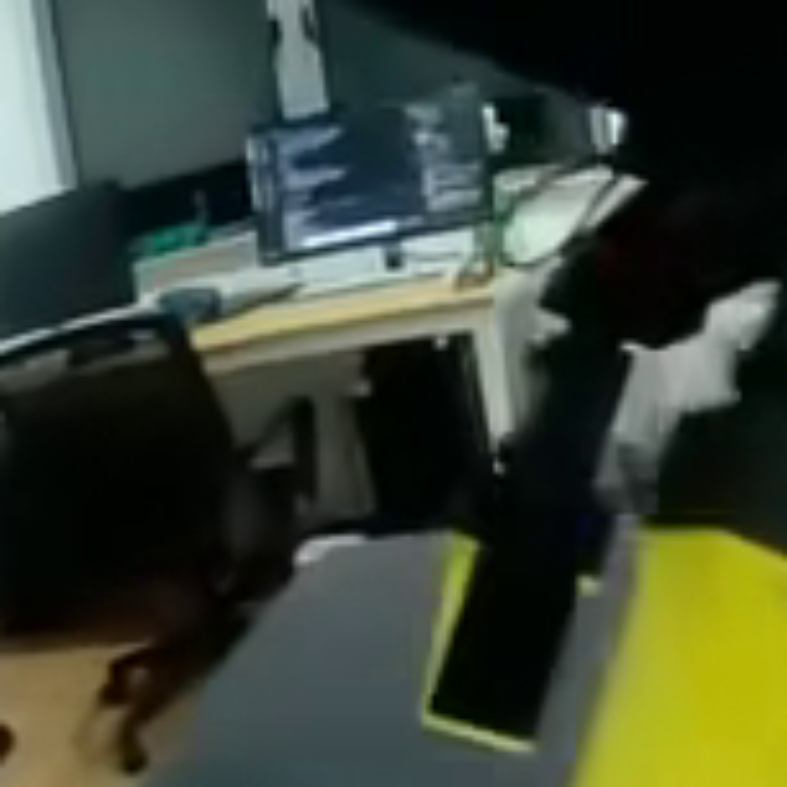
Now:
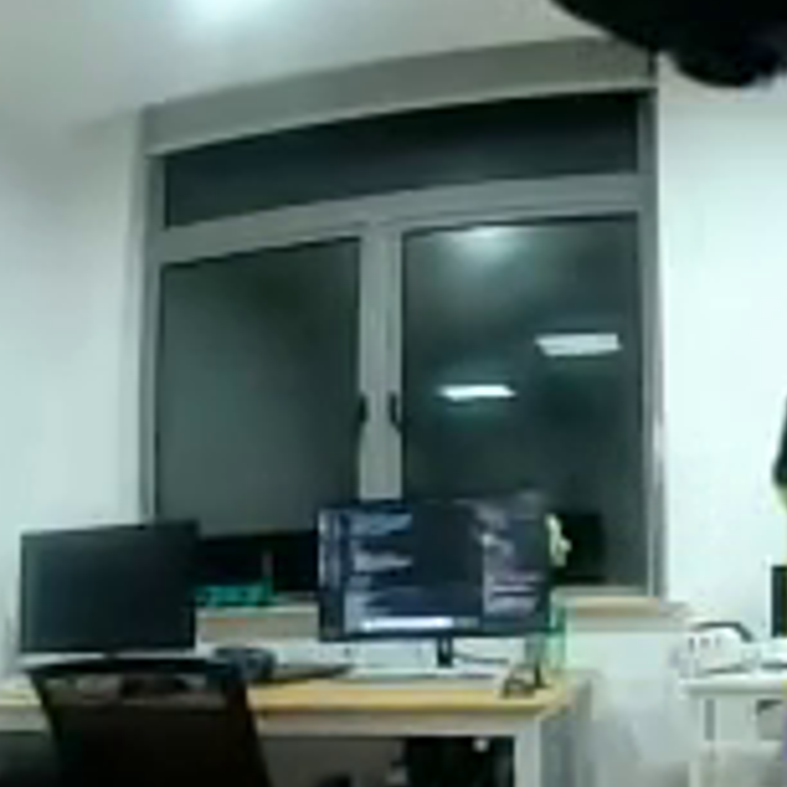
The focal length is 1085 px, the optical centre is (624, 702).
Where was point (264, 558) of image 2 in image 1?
[196, 197]
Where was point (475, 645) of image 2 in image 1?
[423, 243]
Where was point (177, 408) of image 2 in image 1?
[82, 67]
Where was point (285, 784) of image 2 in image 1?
[245, 418]
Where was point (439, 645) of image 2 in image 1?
[386, 249]
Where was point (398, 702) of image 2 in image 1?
[351, 315]
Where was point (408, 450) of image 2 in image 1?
[328, 59]
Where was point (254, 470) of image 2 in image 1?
[173, 101]
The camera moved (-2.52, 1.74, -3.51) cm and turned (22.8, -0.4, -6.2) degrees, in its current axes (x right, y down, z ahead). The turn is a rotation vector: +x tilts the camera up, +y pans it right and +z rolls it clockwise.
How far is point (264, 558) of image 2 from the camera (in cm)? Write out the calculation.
Same point in image 1: (196, 197)
Lens distortion: too large to triangulate
Estimated depth ≈ 316.1 cm
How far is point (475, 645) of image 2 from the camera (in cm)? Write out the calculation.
Same point in image 1: (423, 243)
Lens distortion: too large to triangulate
Estimated depth ≈ 257.9 cm
